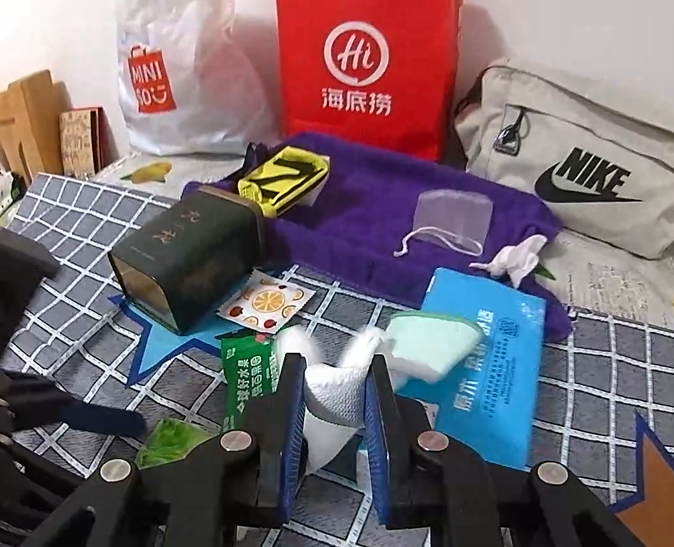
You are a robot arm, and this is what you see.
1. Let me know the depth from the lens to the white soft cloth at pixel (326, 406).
12.3 centimetres
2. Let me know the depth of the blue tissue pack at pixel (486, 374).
20.8 centimetres
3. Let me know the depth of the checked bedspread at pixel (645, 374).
25.6 centimetres
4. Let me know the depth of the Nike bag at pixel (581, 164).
38.3 centimetres
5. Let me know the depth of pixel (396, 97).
45.5 centimetres
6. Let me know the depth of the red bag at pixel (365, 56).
43.4 centimetres
